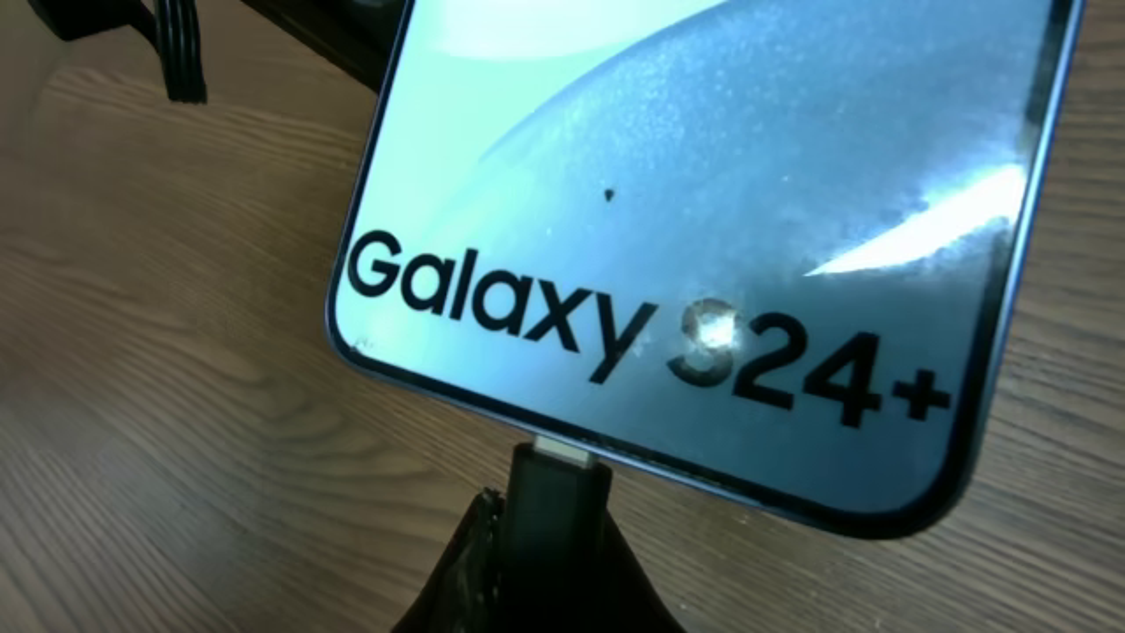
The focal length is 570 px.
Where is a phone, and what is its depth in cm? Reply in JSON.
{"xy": [686, 243], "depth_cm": 6.0}
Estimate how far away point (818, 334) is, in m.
0.056
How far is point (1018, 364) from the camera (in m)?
0.207
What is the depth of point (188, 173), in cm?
43.3
